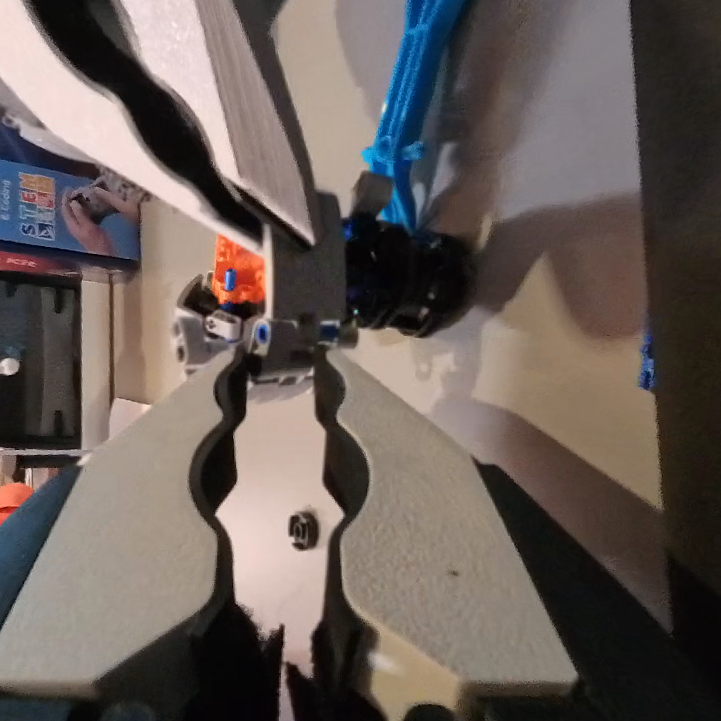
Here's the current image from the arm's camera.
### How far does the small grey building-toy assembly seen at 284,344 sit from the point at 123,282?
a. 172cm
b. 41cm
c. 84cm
b

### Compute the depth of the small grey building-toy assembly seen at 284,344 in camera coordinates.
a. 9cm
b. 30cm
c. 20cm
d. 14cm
d

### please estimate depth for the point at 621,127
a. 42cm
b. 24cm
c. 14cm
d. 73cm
c

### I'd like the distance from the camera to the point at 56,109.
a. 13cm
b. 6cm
a

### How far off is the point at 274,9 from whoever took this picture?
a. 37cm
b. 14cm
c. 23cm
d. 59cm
b

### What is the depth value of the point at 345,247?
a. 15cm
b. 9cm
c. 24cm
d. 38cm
a

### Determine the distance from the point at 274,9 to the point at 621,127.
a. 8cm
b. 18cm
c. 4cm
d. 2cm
a

